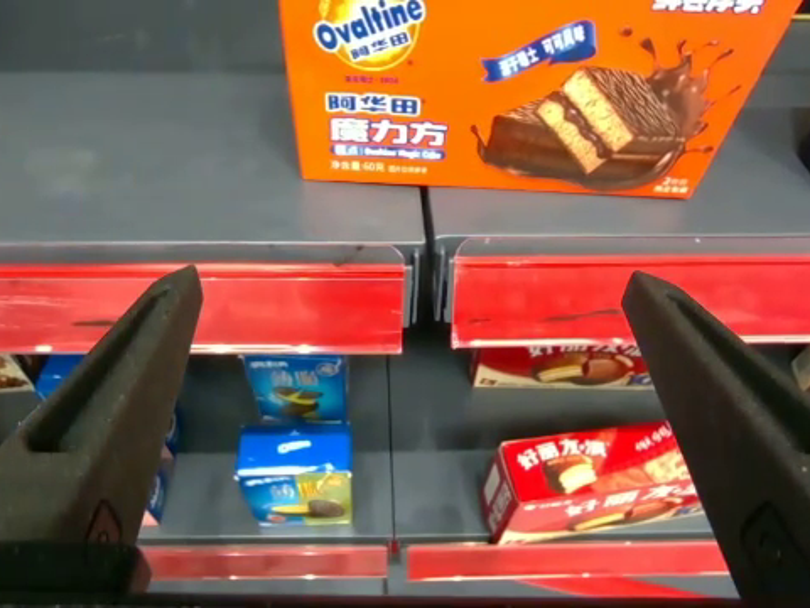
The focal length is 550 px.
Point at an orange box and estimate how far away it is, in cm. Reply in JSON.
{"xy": [517, 93], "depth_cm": 20.9}
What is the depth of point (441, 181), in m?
0.24
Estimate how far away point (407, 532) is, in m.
0.53
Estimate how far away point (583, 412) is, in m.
0.60
